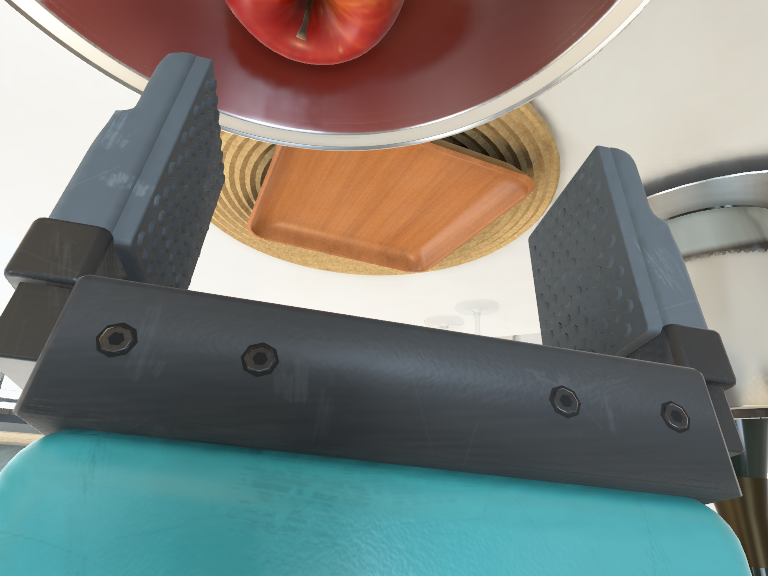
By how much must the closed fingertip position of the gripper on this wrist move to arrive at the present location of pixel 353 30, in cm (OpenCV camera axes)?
(-1.5, -6.4, 5.4)

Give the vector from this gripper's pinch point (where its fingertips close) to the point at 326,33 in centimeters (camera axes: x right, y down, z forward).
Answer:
(-2.6, -6.5, 5.9)

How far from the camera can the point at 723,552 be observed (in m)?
0.062

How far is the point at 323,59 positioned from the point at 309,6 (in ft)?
0.072

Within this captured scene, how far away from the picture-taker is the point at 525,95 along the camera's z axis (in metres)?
0.190

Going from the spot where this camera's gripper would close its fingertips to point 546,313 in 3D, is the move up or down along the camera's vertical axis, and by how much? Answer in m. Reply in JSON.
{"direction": "down", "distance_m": 0.040}

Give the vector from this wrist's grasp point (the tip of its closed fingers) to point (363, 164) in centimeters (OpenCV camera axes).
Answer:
(-2.0, -6.7, 26.1)

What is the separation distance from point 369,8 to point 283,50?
4.1 cm

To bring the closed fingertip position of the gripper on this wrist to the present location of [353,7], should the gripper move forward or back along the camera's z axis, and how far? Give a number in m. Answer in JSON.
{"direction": "forward", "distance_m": 0.043}

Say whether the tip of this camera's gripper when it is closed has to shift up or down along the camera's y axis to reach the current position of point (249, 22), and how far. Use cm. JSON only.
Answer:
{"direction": "up", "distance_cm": 6.5}

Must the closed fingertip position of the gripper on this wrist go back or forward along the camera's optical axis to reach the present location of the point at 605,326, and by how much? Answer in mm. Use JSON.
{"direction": "back", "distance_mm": 25}

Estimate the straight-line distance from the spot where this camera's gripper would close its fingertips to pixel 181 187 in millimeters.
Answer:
55

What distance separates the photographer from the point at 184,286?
4.31 inches

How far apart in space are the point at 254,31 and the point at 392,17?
5.2 cm

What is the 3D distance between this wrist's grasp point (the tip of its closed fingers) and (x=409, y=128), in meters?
0.093

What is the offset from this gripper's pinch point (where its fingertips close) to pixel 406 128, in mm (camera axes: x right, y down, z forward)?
(6, -37, 85)

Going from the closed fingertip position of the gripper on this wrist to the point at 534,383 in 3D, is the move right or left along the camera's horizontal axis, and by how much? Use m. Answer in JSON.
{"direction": "right", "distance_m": 0.018}

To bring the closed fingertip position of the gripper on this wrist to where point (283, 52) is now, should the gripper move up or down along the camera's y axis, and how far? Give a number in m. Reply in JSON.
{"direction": "up", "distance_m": 0.061}

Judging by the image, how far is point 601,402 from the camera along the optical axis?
0.231ft

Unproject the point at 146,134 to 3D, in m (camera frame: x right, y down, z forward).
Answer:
(-0.043, -0.028, 0.088)
